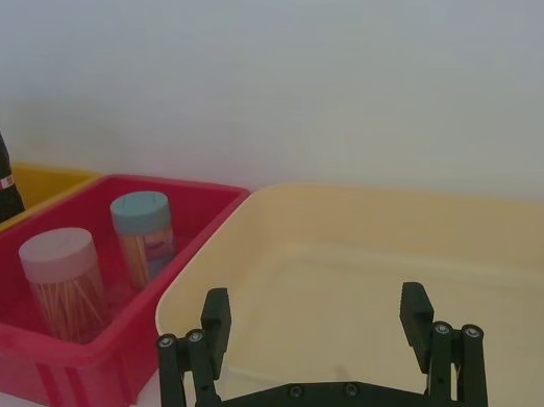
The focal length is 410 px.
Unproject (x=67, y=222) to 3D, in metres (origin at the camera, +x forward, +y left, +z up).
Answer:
(0.415, 0.201, -0.019)

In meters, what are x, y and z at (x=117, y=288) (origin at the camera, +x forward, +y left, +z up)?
(0.382, 0.141, -0.078)

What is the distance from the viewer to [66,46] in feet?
1.479

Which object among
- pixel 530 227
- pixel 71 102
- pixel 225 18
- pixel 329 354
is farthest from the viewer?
pixel 71 102

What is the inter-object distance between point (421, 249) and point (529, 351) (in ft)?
0.421

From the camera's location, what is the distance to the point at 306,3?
1.160 ft

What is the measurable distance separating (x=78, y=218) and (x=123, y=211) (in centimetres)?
10.7

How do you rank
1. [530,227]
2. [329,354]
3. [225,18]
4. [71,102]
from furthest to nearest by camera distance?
[71,102], [225,18], [530,227], [329,354]

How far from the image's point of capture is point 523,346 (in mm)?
282

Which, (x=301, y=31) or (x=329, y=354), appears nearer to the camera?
(x=329, y=354)

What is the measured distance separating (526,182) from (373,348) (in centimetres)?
19.7

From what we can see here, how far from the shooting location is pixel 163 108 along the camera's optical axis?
0.444 metres

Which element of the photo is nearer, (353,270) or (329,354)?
(329,354)

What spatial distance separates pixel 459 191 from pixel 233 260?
21.3 centimetres

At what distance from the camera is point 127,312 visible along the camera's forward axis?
0.859 ft

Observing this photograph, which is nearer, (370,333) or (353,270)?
(370,333)

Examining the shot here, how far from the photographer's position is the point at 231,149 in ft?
1.430

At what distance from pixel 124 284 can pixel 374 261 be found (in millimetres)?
238

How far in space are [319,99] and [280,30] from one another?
0.230 ft

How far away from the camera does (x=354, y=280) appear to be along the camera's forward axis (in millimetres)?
376

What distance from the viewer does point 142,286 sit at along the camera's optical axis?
0.372 meters

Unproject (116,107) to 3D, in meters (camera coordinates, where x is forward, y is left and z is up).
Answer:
(0.463, 0.171, 0.106)

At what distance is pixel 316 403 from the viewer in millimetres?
103
